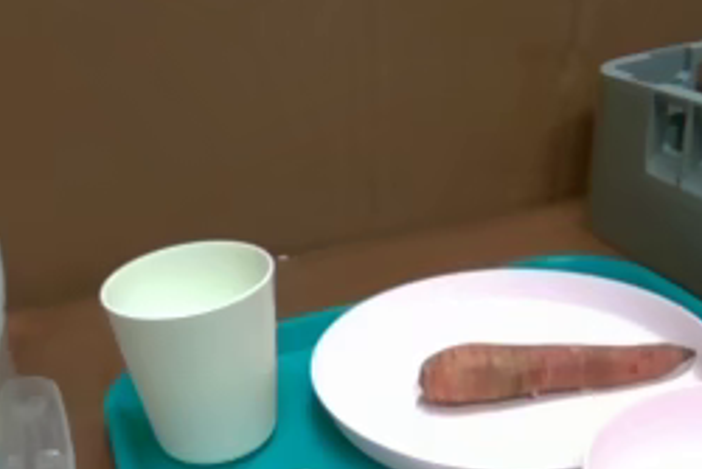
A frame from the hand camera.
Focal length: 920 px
how long is the white cup
A. 15.4 cm
B. 9.8 cm
C. 24.4 cm
Answer:
B
Exceeds 3 cm in width: the white cup?
A. No
B. Yes
Answer:
B
Depth estimate for the white cup, please.
A. 38.7 cm
B. 17.6 cm
C. 8.0 cm
D. 3.7 cm
Answer:
A
